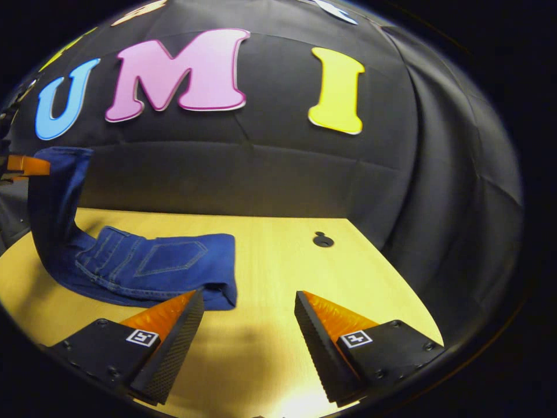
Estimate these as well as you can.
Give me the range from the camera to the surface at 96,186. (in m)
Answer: ~0.365 metres.
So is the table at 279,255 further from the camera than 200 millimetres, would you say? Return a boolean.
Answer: True
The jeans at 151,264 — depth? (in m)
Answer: ~0.253 metres.
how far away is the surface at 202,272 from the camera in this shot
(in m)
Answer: ~0.252 metres.
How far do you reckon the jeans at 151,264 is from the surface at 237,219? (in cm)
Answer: ~27.5 centimetres.
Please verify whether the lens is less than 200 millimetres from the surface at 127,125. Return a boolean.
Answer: False
